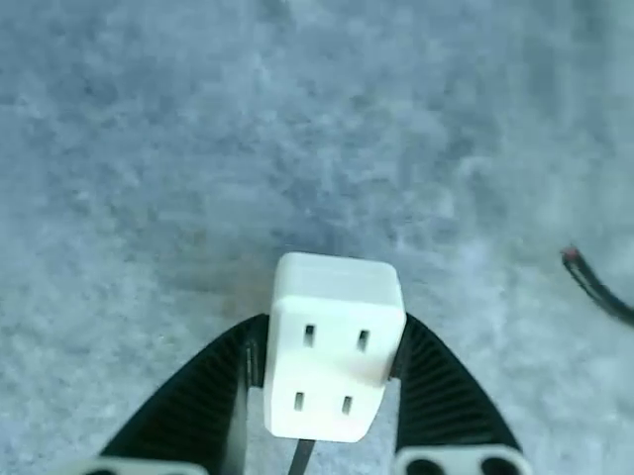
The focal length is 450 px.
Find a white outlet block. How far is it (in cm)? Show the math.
Position in the image: (336, 328)
Endpoints: (267, 342), (395, 357)
Size in the image = √((395 - 267)² + (357 - 342)²) = 129 px
Physical size ≈ 3.2 cm
Distance = focal length × physical size / size in the image = 450 × 3.2 / 129 = 11.2 cm
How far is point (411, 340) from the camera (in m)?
0.111
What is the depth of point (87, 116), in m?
0.114
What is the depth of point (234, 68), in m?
0.108
